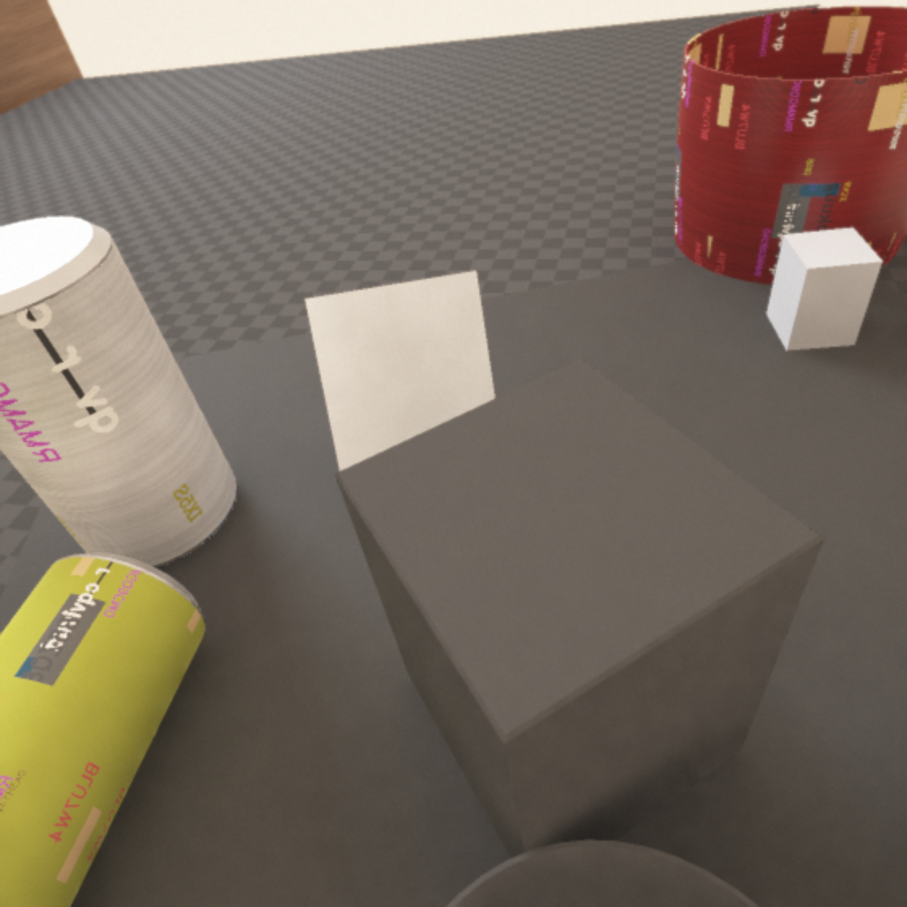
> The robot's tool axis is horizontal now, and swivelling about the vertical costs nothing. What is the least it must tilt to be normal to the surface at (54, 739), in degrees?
45°
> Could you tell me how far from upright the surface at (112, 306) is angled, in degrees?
0°
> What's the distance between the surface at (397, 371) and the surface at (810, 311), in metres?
0.19 m
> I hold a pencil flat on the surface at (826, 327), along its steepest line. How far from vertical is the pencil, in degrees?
0°
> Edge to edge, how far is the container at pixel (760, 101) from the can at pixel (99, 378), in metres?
0.28 m
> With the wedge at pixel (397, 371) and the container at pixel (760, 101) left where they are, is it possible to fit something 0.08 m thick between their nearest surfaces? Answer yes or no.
yes
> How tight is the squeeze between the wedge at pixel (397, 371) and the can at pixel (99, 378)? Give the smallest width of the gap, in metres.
0.05 m
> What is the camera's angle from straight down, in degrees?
47°
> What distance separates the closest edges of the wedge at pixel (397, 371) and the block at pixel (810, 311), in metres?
0.14 m
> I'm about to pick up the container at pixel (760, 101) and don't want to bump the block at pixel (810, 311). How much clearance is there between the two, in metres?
0.02 m
